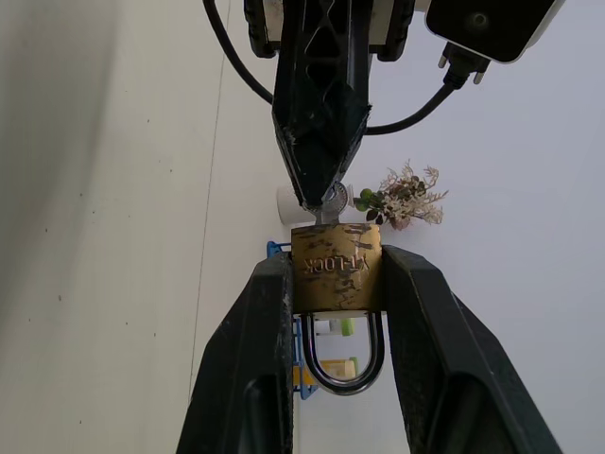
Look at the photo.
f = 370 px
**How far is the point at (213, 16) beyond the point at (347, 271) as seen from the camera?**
0.112 m.

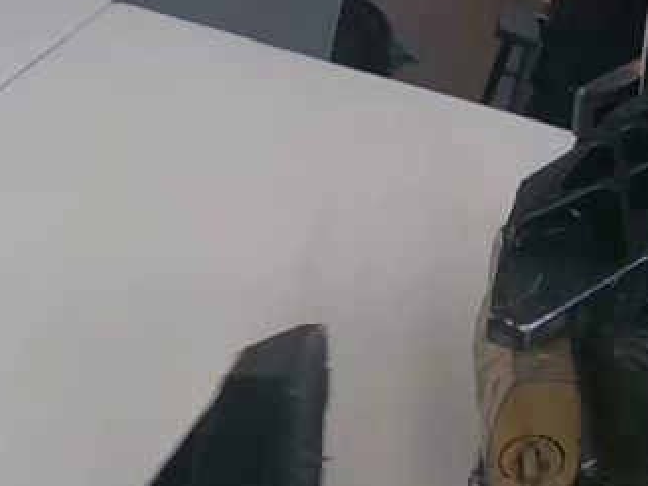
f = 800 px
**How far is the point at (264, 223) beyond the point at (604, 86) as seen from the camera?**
0.250 m.

